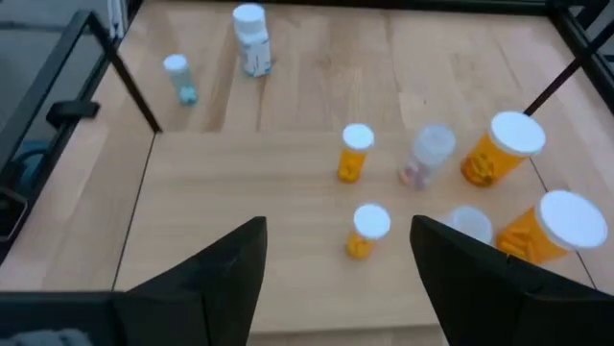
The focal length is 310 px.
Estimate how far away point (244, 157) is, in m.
0.318
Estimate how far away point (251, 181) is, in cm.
30.4
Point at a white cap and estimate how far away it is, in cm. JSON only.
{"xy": [570, 217], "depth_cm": 22.3}
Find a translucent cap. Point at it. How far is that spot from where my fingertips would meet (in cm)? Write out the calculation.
Where the fingertips would meet: pixel (339, 228), depth ≈ 10.9 cm
Translucent cap: pixel (247, 13), depth ≈ 38.7 cm
Forward = object depth - fingertip depth = 38.7 - 10.9 = 27.8 cm
Right of the fingertips ≈ -8.7 cm
Down from the fingertips ≈ -22.0 cm
Total distance = √(forward² + right² + down²) = √(27.8² + (-8.7)² + (-22.0)²) = 36.5 cm
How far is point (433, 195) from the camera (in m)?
0.304
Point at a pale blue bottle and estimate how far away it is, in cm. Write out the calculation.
Position in the image: (176, 61)
Edge pixels: (171, 55), (193, 104)
Size in the image = √((193 - 171)² + (104 - 55)²) = 54 px
Physical size ≈ 6.6 cm
Depth = focal length × physical size / size in the image = 310 × 6.6 / 54 = 37.9 cm
